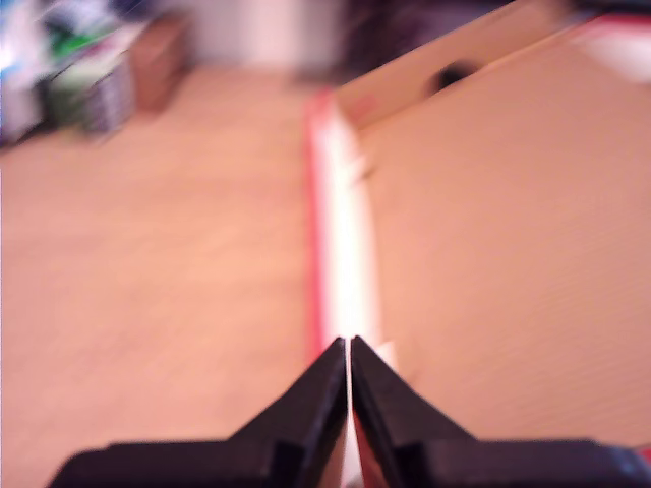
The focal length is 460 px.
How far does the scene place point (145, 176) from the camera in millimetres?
357

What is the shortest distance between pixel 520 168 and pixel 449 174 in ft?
0.157

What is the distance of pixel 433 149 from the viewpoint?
34.0cm

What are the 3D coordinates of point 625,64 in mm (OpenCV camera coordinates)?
(190, -125, 304)

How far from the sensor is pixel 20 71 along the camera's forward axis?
1.134 ft

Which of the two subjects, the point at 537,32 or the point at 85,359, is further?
the point at 537,32

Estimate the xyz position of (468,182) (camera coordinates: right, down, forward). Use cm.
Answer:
(8.4, -4.5, 29.4)

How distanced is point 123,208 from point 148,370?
14.2 centimetres

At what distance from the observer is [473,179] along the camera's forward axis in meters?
0.293

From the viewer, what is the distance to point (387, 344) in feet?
0.791

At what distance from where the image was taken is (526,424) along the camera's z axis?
0.182 m

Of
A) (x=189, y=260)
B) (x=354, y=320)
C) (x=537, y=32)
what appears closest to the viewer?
(x=354, y=320)

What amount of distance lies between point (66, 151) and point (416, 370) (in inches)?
12.95

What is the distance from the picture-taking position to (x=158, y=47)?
0.412 m

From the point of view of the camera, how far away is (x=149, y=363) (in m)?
0.234

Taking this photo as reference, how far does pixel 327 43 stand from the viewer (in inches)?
21.45

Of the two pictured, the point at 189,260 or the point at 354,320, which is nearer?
the point at 354,320

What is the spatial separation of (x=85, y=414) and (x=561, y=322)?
216mm

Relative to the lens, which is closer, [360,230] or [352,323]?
[352,323]

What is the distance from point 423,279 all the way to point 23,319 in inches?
8.53

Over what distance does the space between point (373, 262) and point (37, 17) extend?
32.1 cm

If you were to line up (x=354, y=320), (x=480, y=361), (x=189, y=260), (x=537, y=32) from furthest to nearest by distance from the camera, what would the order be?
(x=537, y=32)
(x=189, y=260)
(x=354, y=320)
(x=480, y=361)

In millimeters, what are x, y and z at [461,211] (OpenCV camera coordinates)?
(75, -25, 278)
